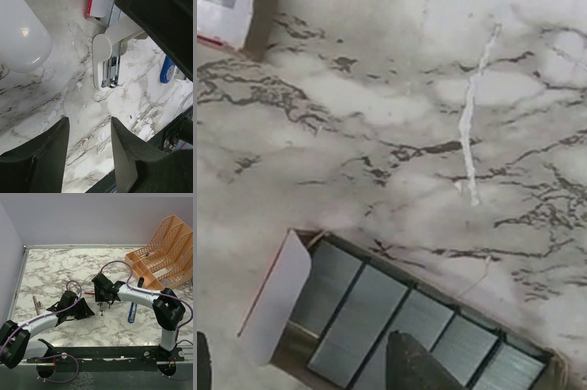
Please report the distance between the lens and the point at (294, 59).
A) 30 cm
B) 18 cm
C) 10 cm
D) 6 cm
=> B)
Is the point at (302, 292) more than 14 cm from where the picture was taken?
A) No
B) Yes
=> B)
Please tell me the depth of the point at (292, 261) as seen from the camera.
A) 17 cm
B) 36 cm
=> A)
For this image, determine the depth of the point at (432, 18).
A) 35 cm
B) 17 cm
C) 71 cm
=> B)
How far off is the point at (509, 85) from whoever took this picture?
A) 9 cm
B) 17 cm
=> B)
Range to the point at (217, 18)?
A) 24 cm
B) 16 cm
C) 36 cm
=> B)
